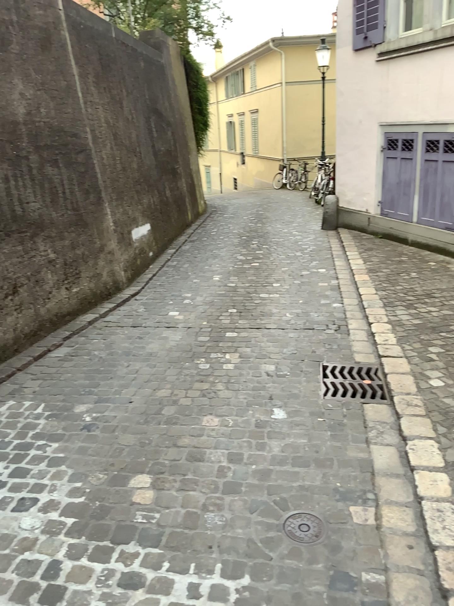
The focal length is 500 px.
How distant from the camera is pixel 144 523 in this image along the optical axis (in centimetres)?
200

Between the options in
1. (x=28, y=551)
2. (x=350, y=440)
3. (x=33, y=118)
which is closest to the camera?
(x=28, y=551)

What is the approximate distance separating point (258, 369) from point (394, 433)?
1.05 m

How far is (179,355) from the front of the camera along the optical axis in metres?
3.62

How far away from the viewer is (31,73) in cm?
400

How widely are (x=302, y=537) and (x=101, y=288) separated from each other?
3.46 metres

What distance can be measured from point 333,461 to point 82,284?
2994mm

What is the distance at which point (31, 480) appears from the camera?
7.51 feet

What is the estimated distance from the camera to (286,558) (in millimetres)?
1815

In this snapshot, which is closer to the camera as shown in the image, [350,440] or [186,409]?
[350,440]

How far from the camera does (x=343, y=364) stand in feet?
11.0

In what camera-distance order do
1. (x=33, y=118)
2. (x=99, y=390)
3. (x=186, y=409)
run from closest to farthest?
(x=186, y=409), (x=99, y=390), (x=33, y=118)

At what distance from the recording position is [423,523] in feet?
6.32

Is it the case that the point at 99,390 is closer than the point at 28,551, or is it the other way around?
the point at 28,551

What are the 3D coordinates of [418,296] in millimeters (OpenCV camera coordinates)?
(1768, -49, 4664)

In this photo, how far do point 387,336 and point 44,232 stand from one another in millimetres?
2805

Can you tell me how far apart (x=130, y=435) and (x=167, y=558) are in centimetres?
87

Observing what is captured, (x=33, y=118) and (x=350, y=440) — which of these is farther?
(x=33, y=118)

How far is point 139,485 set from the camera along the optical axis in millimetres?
2229

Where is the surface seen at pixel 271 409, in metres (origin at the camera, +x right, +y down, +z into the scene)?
(0.25, 0.61, 2.84)

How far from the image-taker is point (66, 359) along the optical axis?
11.8ft

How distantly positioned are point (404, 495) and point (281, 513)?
53 cm

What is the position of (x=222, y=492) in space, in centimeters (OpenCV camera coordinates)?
(-2, 82, 217)
